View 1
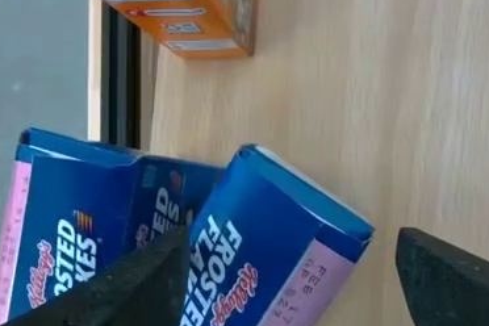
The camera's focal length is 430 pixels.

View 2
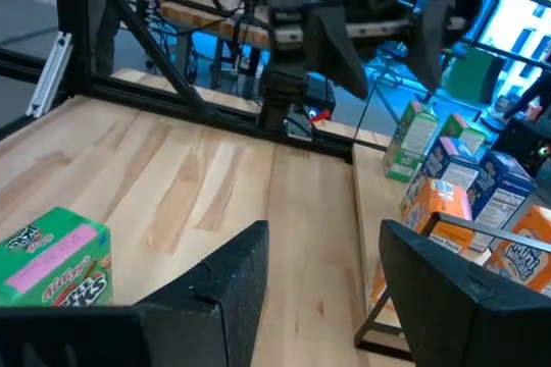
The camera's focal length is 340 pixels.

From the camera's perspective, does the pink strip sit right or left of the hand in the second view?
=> left
